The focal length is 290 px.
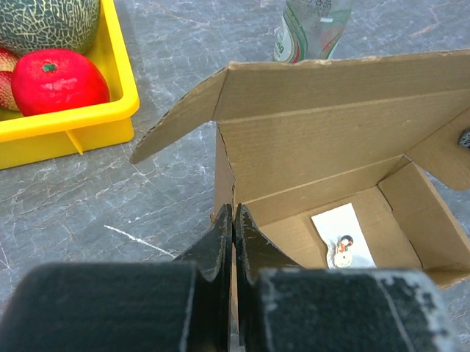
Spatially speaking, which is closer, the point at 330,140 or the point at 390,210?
the point at 330,140

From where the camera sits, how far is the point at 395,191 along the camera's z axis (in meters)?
0.27

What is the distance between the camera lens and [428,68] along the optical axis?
122 mm

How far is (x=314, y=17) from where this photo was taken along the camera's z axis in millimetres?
266

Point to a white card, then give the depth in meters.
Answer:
(342, 243), 0.252 meters

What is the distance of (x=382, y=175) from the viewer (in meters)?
0.27

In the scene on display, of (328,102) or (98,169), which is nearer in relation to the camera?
(328,102)

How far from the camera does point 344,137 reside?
0.17m

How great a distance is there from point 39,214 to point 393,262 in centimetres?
31.5

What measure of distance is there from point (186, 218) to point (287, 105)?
167 millimetres

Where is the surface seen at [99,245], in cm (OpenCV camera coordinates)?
(-11.7, 5.8, 23.9)

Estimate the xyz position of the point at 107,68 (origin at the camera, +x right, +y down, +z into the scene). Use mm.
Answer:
(-150, -123, 324)

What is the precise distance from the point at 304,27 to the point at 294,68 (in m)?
0.21

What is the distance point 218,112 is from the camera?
0.365 feet

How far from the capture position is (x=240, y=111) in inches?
4.58

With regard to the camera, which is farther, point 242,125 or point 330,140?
point 330,140

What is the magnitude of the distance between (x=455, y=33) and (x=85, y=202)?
58.7 centimetres

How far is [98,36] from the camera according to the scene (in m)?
0.34
